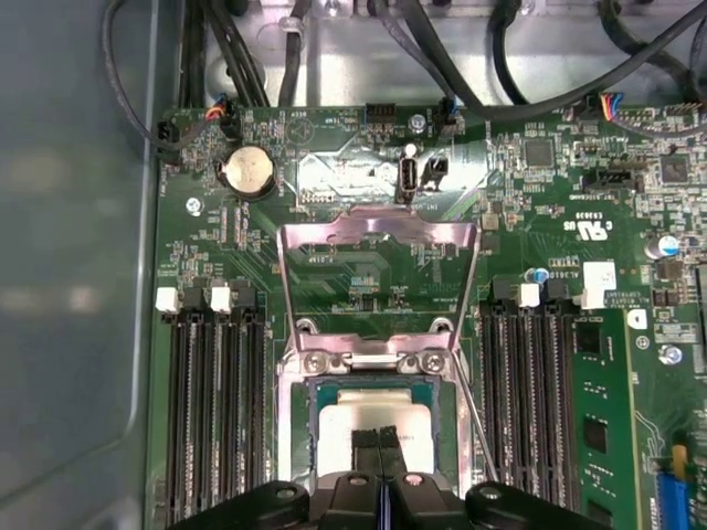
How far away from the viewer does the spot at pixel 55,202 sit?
~12.5 centimetres
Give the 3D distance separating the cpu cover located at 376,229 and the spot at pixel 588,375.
~9.8 centimetres
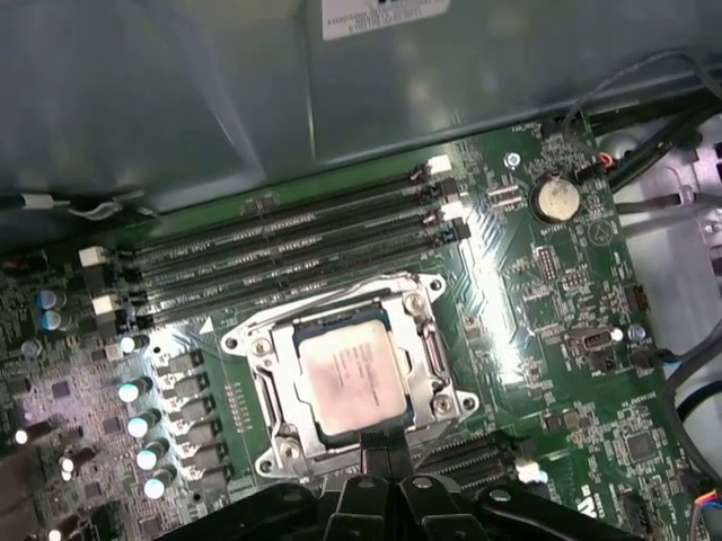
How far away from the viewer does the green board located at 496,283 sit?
~20.7 centimetres
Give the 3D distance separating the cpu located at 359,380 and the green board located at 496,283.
~7.7 centimetres
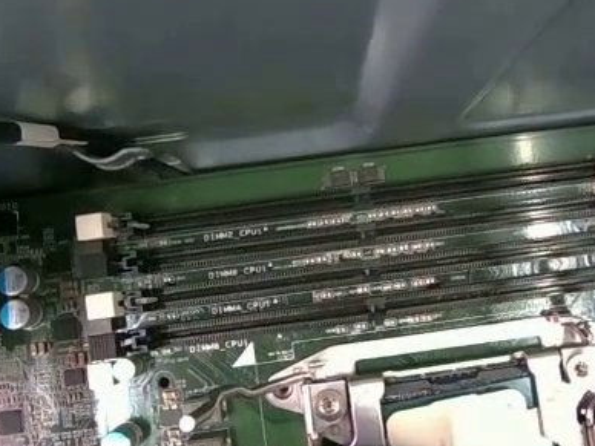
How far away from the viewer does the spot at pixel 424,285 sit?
~16.8 centimetres
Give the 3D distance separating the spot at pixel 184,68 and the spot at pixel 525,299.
~11.2 centimetres
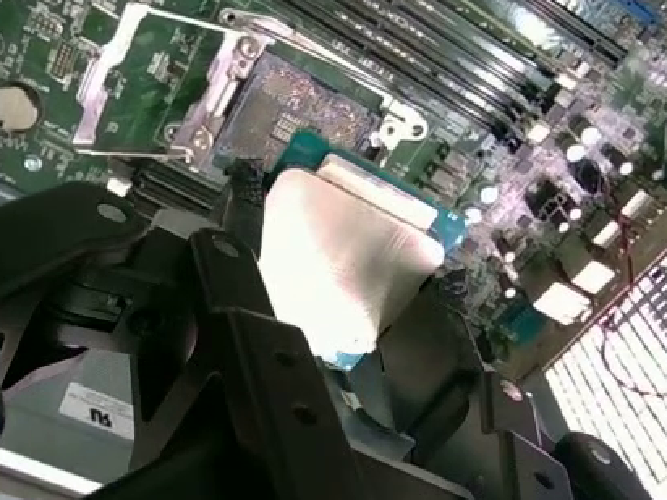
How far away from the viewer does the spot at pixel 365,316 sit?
~15.8 centimetres
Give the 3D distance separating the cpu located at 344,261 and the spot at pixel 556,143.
~18.9 centimetres
